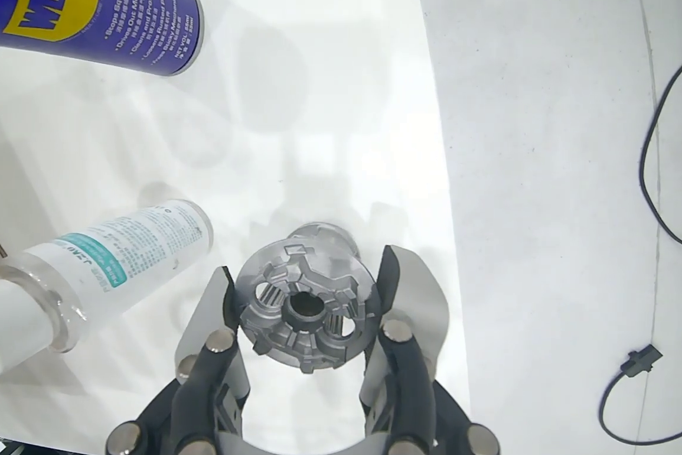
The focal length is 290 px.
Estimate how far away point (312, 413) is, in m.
0.220
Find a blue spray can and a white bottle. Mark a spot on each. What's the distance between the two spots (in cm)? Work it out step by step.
Blue spray can: pixel (100, 2), depth ≈ 8.0 cm
White bottle: pixel (52, 293), depth ≈ 9.3 cm
Difference across the image ≈ 9.4 cm
Depth difference = 9.3 - 8.0 = 1.3 cm
Total distance = sqrt(difference across the image^2 + depth difference^2) = sqrt(9.4^2 + 1.3^2) = 9.5 cm
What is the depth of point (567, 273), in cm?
64.7
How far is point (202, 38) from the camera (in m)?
0.130
